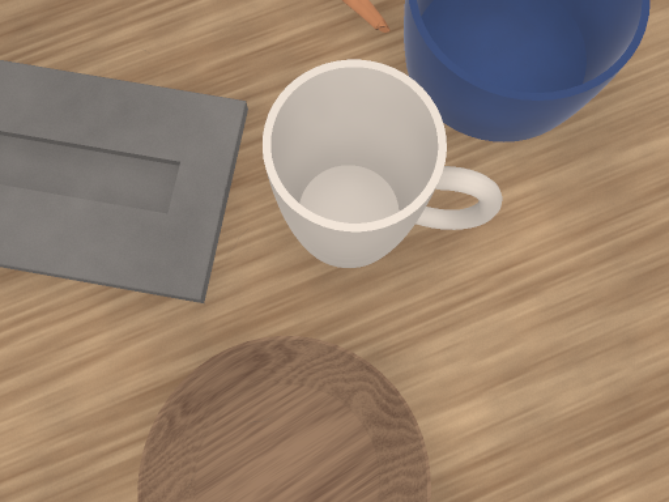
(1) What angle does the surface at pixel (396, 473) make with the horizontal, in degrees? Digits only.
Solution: 41
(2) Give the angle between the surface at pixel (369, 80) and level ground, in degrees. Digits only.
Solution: 90
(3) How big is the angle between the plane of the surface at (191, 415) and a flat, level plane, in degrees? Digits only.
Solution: 43
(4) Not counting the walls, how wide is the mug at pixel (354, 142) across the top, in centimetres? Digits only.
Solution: 6.6
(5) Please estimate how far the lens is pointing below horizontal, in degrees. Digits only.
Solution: 76
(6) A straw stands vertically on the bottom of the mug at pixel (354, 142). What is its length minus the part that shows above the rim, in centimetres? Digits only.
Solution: 9.4
